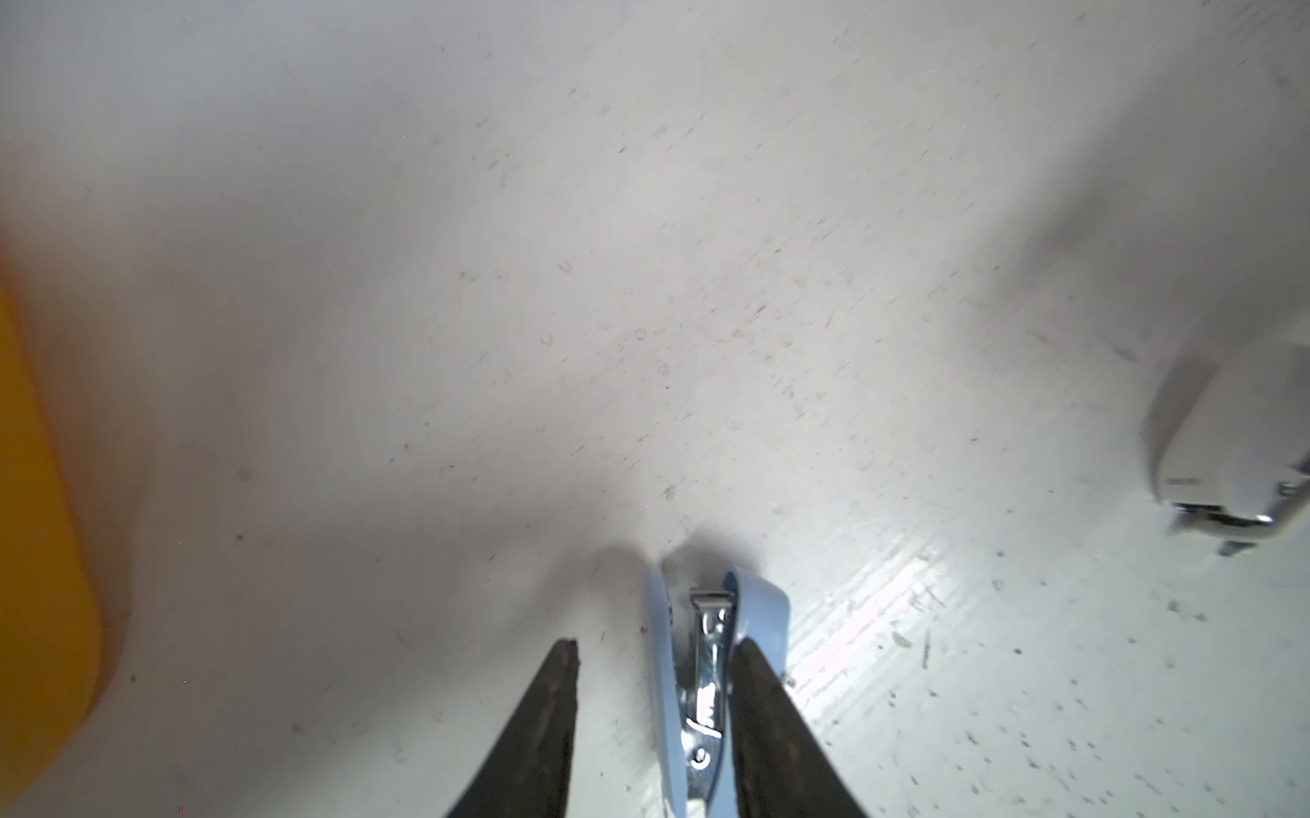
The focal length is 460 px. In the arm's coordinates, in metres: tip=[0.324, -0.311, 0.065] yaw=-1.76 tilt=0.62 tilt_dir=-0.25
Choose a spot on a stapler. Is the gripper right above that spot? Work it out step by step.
Stapler: at (698, 680)
Where the gripper would land: (640, 596)
Error right in the picture ≈ 0.017 m
Error up in the picture ≈ -0.019 m
Picture right, in the arm's axes = (cos(yaw), sin(yaw)) = (cos(-1.76), sin(-1.76)) = (-0.188, -0.982)
Picture up, in the arm's axes = (-sin(yaw), cos(yaw)) = (0.982, -0.188)
Move = error right · picture right + error up · picture up = 0.017 · (-0.188, -0.982) + (-0.019) · (0.982, -0.188) = (-0.022, -0.013) m
Target = tip + move = (0.324, -0.311) + (-0.022, -0.013) = (0.302, -0.324) m
Distance to move = √((-0.022)² + (-0.013)²) = 0.026 m
Lined up (within 0.02 m)? 0.026 ≥ 0.02, so no
